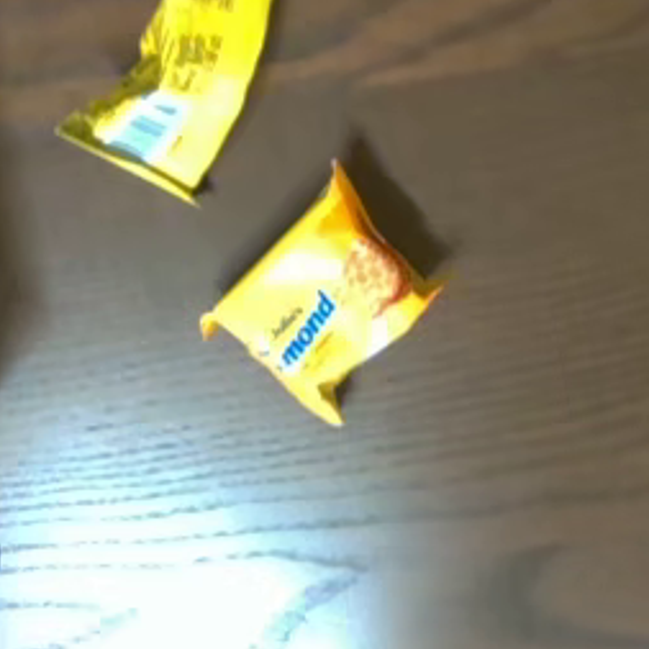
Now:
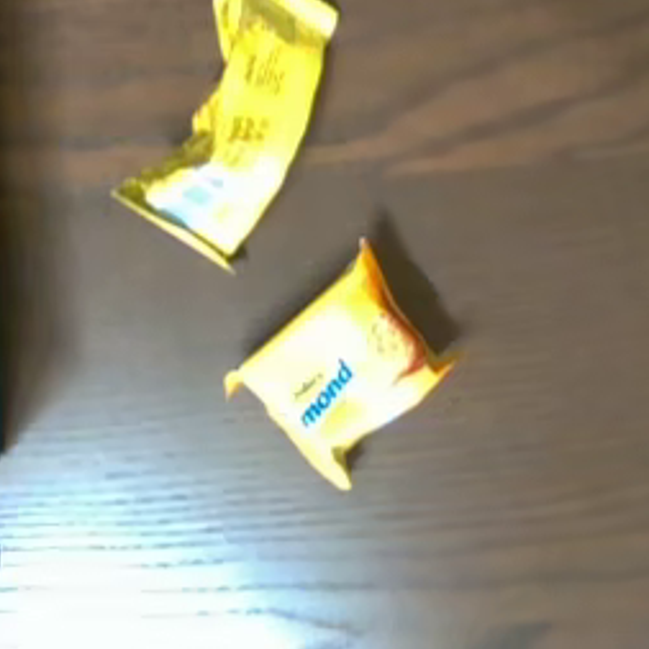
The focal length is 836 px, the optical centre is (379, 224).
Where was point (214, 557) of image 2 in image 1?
[207, 503]
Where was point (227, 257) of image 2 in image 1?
[190, 191]
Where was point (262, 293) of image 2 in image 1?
[233, 226]
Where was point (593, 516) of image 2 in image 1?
[599, 434]
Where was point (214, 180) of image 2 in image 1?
[166, 109]
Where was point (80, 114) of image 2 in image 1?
[18, 46]
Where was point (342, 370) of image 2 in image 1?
[323, 303]
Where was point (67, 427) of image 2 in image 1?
[40, 382]
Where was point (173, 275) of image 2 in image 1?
[136, 215]
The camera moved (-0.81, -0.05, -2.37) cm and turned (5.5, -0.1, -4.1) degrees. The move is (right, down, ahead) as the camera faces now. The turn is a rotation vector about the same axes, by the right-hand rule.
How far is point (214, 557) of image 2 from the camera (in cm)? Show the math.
Same point in image 1: (207, 503)
Lens distortion: small
With the camera's turn undone = (207, 503) rotated by (-5.5, 0.1, 4.1) degrees = (179, 582)
Parallax in x = 179 - 214 = -35 px
Pixels from centre = 179 - 379 = -200 px
Depth = (focal length * move right - pixels from centre * move ahead) / parallax = (836 * (-0.81) - (-200) * (-2.37)) / (-35) = (-677.16 - 474) / (-35) = -1151.16 / (-35) = 32.9 cm
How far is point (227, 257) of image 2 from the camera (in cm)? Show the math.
Same point in image 1: (190, 191)
Lens distortion: small
With the camera's turn undone = (190, 191) rotated by (-5.5, 0.1, 4.1) degrees = (191, 258)
Parallax in x = 191 - 227 = -36 px
Pixels from centre = 191 - 379 = -188 px
Depth = (focal length * move right - pixels from centre * move ahead) / parallax = (836 * (-0.81) - (-188) * (-2.37)) / (-36) = (-677.16 - 445.56) / (-36) = -1122.72 / (-36) = 31.2 cm
